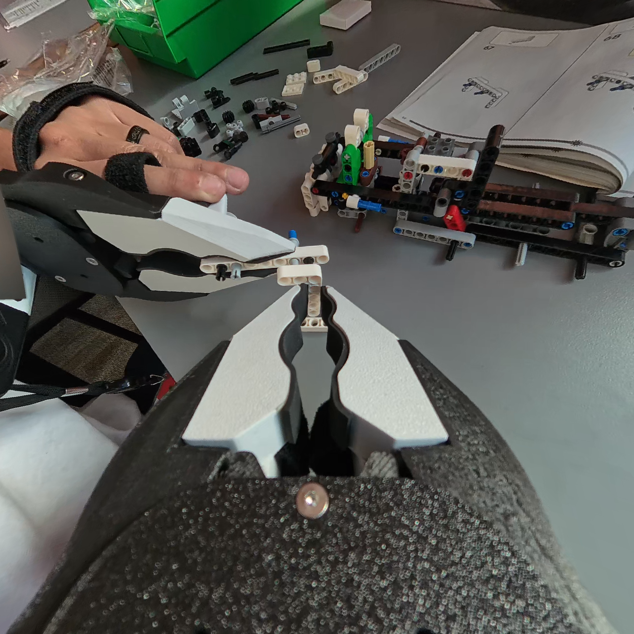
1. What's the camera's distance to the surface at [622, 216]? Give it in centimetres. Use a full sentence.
The distance between the camera and the surface at [622, 216] comes out to 15.1 cm.
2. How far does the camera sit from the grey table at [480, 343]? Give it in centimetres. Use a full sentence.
The grey table at [480, 343] appears at a camera distance of 16.0 cm.
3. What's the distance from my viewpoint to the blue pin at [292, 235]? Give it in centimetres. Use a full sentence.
The estimated depth of the blue pin at [292, 235] from the camera is 15.8 cm.
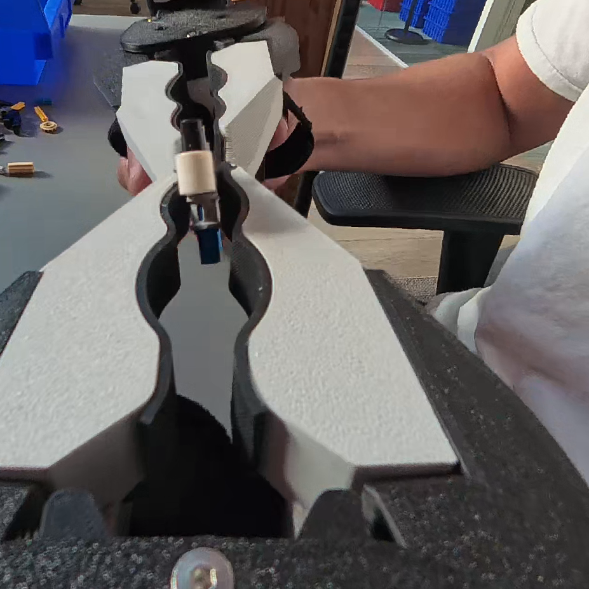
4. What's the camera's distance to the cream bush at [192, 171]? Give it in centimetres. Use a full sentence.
The distance between the camera and the cream bush at [192, 171] comes out to 10.8 cm.
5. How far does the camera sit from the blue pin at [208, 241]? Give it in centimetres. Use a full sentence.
The blue pin at [208, 241] appears at a camera distance of 12.1 cm.
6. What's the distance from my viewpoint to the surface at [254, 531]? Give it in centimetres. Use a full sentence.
The estimated depth of the surface at [254, 531] from the camera is 17.0 cm.
